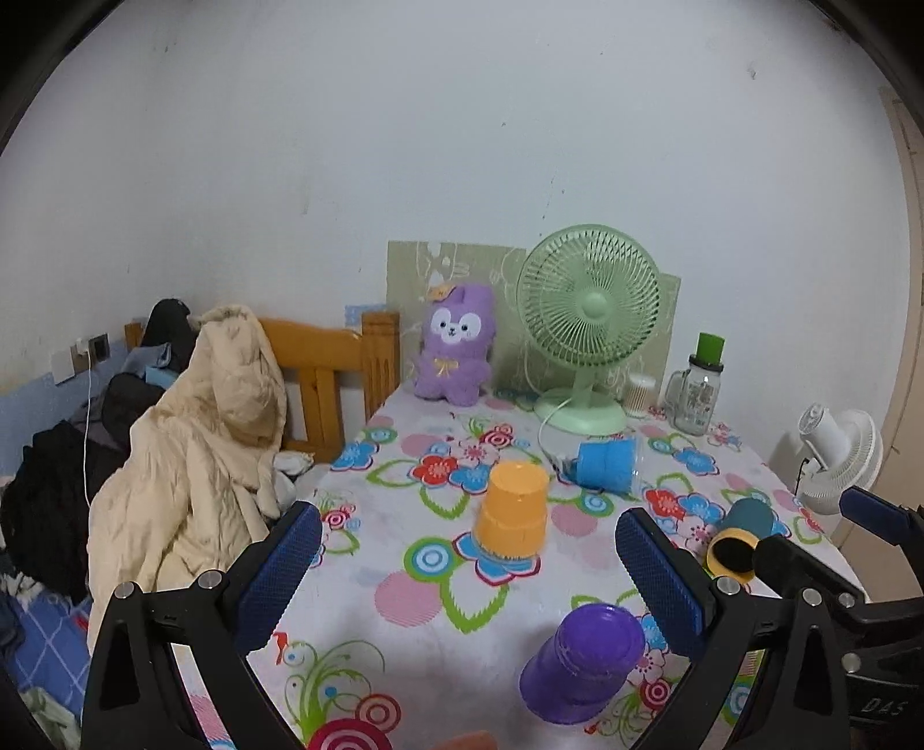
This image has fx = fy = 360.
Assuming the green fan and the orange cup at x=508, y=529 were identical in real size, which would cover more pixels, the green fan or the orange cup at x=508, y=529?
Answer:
the orange cup
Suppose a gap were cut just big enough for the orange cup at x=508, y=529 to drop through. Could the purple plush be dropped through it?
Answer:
no
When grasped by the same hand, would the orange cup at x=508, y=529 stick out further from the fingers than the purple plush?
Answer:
no
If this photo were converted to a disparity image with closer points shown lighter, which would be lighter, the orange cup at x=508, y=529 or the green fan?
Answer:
the orange cup
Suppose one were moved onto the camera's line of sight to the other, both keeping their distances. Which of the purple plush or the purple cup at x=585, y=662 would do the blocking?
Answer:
the purple cup
